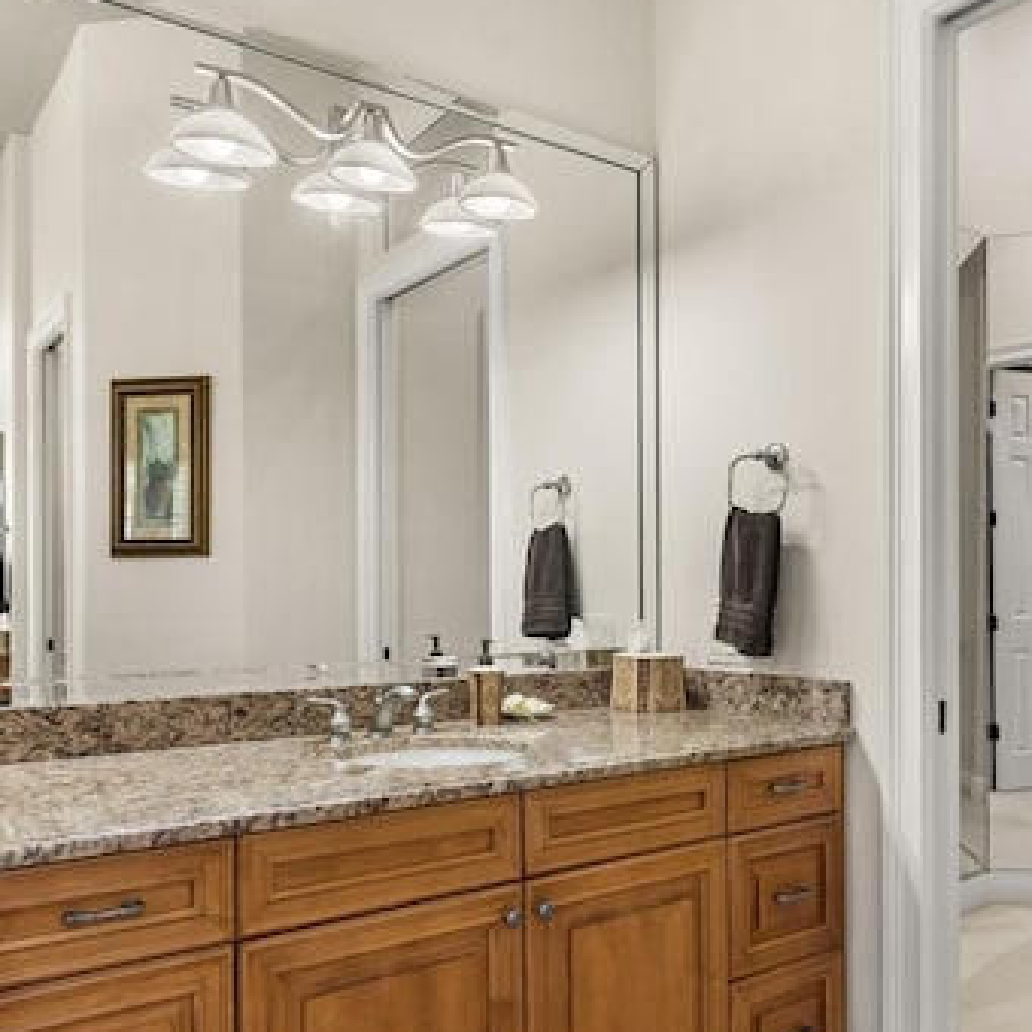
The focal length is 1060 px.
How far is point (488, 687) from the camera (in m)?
2.42
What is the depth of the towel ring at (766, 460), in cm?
244.7
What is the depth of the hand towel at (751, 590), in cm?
240.7
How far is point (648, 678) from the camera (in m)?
2.59
